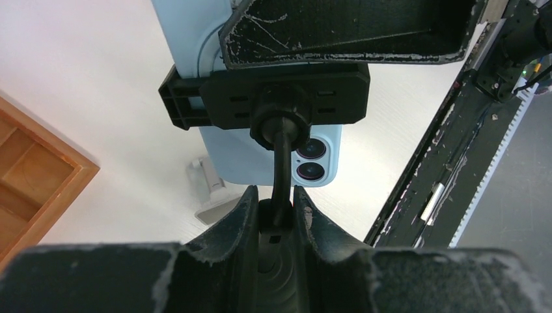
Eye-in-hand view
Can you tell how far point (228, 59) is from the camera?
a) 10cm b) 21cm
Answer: a
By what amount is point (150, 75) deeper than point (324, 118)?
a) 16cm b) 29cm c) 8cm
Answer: b
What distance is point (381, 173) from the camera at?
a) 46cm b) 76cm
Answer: a
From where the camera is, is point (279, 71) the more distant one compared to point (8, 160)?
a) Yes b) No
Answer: b
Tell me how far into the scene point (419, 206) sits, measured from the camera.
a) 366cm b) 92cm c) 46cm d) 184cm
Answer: c
